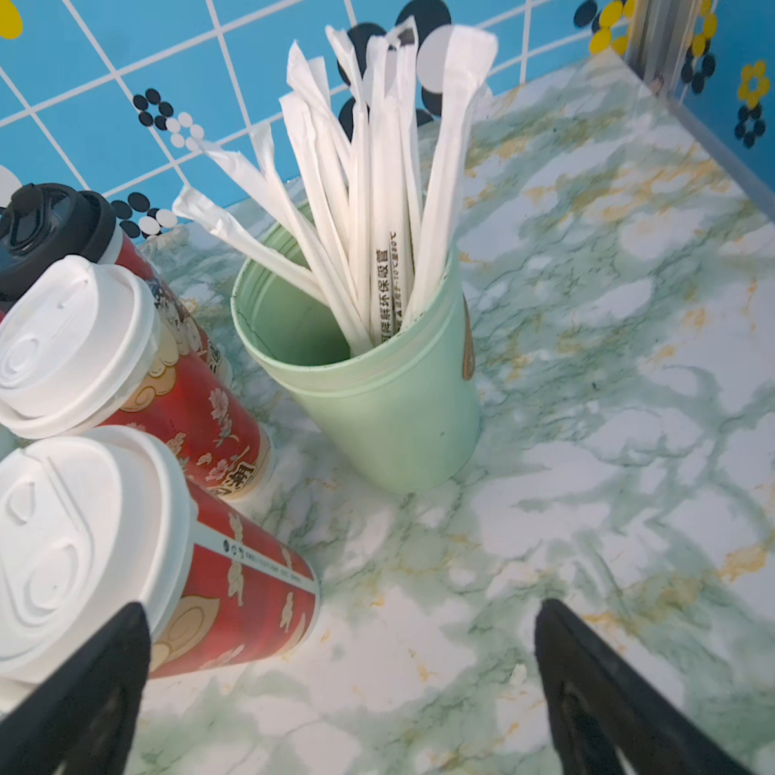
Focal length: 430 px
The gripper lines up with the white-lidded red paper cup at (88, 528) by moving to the left.
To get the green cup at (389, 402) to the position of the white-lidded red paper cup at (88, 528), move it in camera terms 10.4 cm left, 3.4 cm down and 6.0 cm back.
